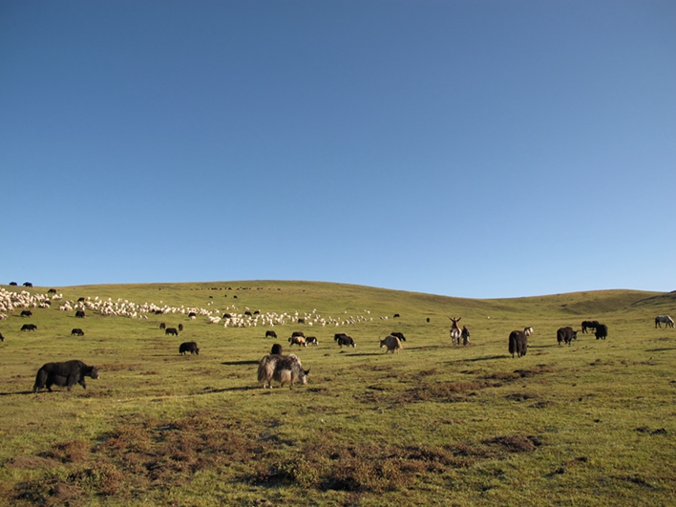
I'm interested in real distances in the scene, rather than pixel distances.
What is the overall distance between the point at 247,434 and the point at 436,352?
2147 centimetres

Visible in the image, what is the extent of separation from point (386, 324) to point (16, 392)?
168 feet

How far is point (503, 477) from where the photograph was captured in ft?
29.6

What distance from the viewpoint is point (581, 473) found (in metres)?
8.95

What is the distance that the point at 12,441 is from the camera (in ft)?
40.4

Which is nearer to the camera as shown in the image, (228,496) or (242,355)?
(228,496)

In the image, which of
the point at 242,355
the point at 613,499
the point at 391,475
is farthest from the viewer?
the point at 242,355

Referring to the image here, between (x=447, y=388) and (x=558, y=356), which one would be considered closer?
(x=447, y=388)

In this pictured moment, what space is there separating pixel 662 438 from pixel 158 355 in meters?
35.4

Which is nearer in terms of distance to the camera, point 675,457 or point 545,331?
point 675,457

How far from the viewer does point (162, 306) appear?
244 feet

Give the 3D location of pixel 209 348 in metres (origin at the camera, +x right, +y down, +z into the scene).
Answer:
(-12.33, 9.17, 42.69)

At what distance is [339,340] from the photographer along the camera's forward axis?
40812 mm

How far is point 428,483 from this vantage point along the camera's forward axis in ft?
29.5

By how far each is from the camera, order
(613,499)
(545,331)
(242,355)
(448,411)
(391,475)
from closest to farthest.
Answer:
(613,499), (391,475), (448,411), (242,355), (545,331)

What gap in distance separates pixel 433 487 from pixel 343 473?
1905 mm

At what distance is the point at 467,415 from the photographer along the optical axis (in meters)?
13.7

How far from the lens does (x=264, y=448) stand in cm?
1153

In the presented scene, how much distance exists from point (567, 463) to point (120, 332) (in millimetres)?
51132

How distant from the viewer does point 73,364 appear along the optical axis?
68.8ft

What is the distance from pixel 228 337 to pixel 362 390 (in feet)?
115

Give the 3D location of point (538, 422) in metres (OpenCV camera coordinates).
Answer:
(5.64, 4.75, 12.48)

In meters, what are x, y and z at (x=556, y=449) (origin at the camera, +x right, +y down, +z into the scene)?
(5.07, 4.55, 10.33)
